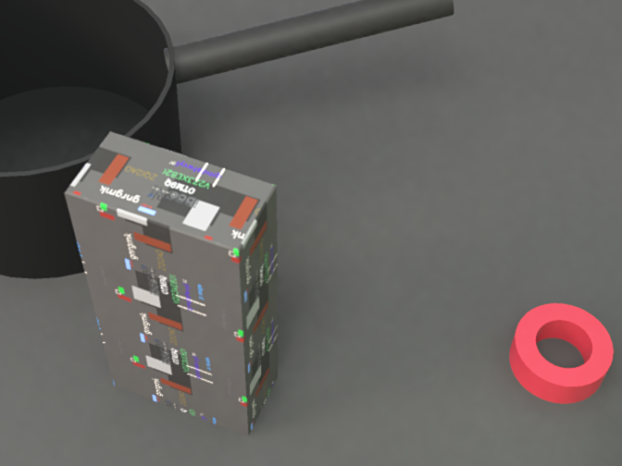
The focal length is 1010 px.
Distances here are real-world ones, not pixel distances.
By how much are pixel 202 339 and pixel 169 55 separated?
191 mm

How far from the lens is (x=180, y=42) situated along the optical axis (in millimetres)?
741

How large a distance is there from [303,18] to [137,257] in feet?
0.693

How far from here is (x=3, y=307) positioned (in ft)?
1.946

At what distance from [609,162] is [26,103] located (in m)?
0.398

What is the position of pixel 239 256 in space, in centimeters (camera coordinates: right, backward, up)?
(-3.0, -41.8, -1.0)

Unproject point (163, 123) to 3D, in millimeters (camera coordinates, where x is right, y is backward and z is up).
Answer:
(-84, -579, 63)

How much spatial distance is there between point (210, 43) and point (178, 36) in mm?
160

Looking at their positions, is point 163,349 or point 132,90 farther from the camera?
point 132,90

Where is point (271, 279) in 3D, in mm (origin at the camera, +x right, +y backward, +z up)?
(-19, -483, -22)

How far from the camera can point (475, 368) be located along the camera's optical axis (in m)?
0.575

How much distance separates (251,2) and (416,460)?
0.392 m

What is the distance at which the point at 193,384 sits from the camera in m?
0.522

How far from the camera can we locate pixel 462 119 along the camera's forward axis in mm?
698

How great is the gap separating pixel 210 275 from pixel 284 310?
0.537 feet

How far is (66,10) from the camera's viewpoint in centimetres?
65.3

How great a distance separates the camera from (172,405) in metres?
0.552

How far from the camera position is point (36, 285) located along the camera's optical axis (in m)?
0.604

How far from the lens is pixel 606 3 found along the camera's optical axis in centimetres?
78.2
